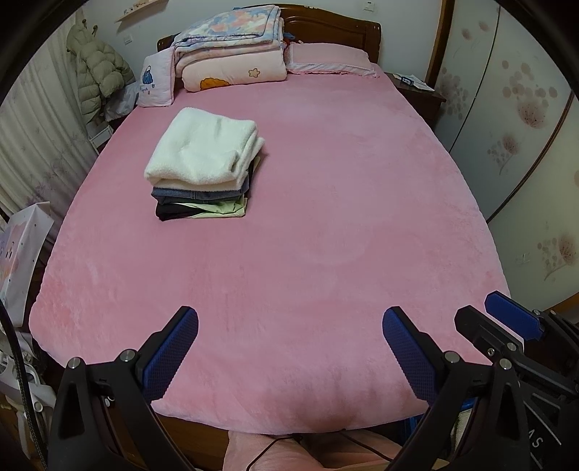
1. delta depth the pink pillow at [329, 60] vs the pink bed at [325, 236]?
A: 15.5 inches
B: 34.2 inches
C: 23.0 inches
C
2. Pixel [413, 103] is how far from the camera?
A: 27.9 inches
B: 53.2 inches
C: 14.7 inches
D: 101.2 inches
B
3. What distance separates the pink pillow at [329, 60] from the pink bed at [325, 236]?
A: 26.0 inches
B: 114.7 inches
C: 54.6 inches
C
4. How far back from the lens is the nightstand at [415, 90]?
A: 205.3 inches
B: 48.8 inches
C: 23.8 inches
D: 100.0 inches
B
